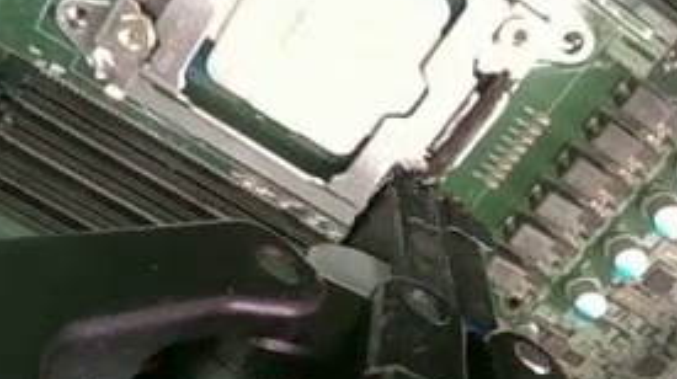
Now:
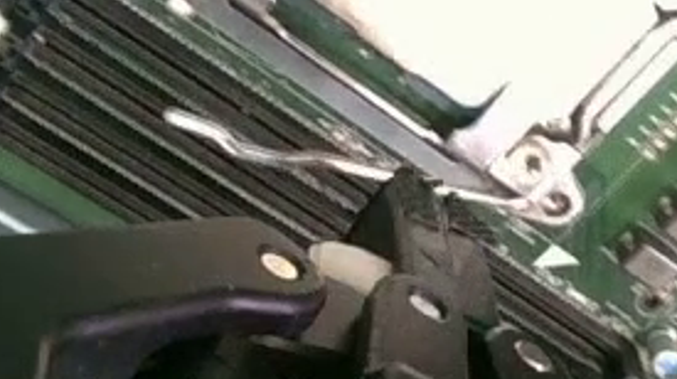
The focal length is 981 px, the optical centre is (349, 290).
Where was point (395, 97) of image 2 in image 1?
[285, 151]
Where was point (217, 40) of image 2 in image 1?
[147, 114]
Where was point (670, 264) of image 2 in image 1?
[517, 270]
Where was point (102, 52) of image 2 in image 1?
[58, 128]
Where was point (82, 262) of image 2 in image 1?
on the gripper
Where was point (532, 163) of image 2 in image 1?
hidden
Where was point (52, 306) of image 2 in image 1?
on the gripper
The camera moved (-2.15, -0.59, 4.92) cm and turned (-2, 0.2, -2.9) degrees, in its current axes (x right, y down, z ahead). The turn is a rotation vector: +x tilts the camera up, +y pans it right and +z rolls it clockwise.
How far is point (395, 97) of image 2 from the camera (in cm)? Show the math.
Match in image 1: (285, 151)
Lens distortion: small
Corrected for the turn = (285, 151) rotated by (2, -0.2, 2.9) degrees = (289, 113)
Disparity in x = 289 - 395 = -106 px
Pixels from centre = 289 - 349 = -60 px
Depth = (focal length × move right - pixels from centre × move ahead) / disparity = (981 × (-2.15) - (-60) × 4.92) / (-106) = (-2109.15 - (-295.2)) / (-106) = -1813.95 / (-106) = 17.1 cm
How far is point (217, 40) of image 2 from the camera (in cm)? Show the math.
Match in image 1: (147, 114)
Lens distortion: small
Corrected for the turn = (147, 114) rotated by (2, -0.2, 2.9) degrees = (152, 68)
Disparity in x = 152 - 217 = -65 px
Pixels from centre = 152 - 349 = -197 px
Depth = (focal length × move right - pixels from centre × move ahead) / disparity = (981 × (-2.15) - (-197) × 4.92) / (-65) = (-2109.15 - (-969.24)) / (-65) = -1139.91 / (-65) = 17.5 cm
